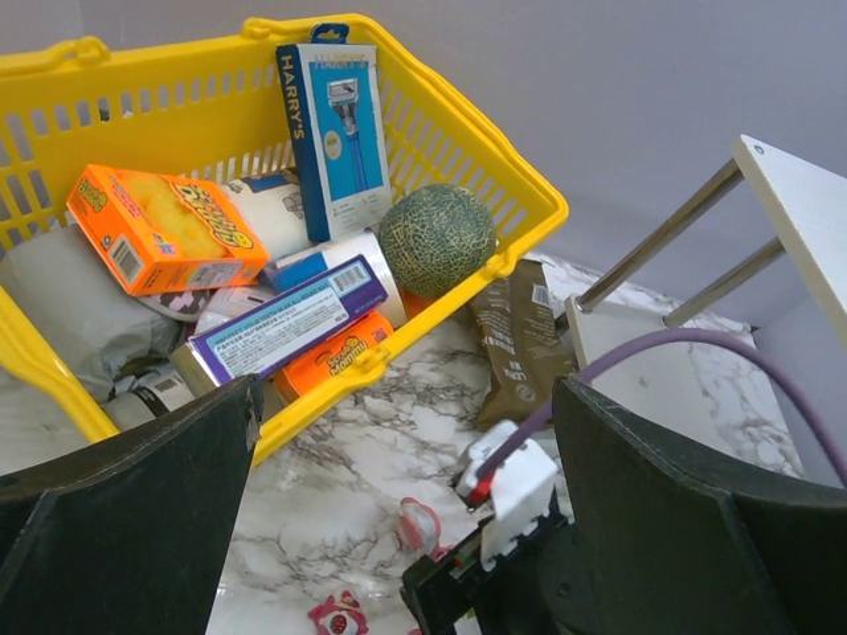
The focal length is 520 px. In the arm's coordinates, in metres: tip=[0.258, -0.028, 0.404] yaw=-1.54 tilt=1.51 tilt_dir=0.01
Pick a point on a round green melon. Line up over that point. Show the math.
Round green melon: at (437, 234)
Spot straight below the gripper: (237, 594)
Error right in the picture ~ 0.099 m
Error up in the picture ~ 0.280 m
Picture right, in the arm's axes = (cos(yaw), sin(yaw)) = (cos(-1.54), sin(-1.54)) = (0.031, -1.000)
Picture up, in the arm's axes = (-sin(yaw), cos(yaw)) = (1.000, 0.031)
Move = error right * picture right + error up * picture up = 0.099 * (0.031, -1.000) + 0.280 * (1.000, 0.031) = (0.283, -0.090) m
New position = tip + move = (0.258, -0.028) + (0.283, -0.090) = (0.541, -0.118) m
Distance to move = sqrt(0.283**2 + (-0.090)**2) = 0.297 m
Lined up to begin with (within 0.02 m)? 0.297 >= 0.02, so no
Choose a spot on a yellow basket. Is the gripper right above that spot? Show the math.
Yellow basket: at (195, 109)
Spot straight below the gripper: (237, 594)
Error right in the picture ~ -0.136 m
Error up in the picture ~ 0.363 m
Picture right, in the arm's axes = (cos(yaw), sin(yaw)) = (cos(-1.54), sin(-1.54)) = (0.031, -1.000)
Picture up, in the arm's axes = (-sin(yaw), cos(yaw)) = (1.000, 0.031)
Move = error right * picture right + error up * picture up = -0.136 * (0.031, -1.000) + 0.363 * (1.000, 0.031) = (0.359, 0.147) m
New position = tip + move = (0.258, -0.028) + (0.359, 0.147) = (0.617, 0.119) m
Distance to move = sqrt(0.359**2 + 0.147**2) = 0.388 m
Lined up (within 0.02 m)? 0.388 >= 0.02, so no
